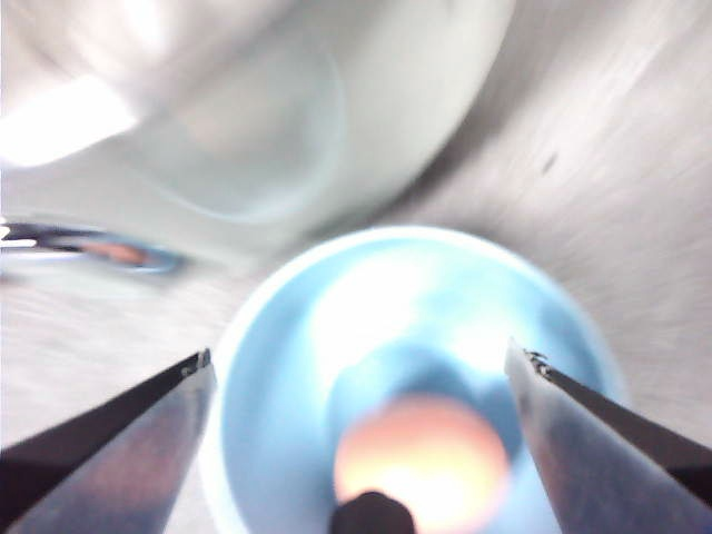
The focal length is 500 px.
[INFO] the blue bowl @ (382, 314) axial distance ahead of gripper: 4.9 centimeters.
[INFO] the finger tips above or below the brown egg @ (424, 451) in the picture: Above.
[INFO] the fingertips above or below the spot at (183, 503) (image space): Above.
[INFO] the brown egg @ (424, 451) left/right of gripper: Right.
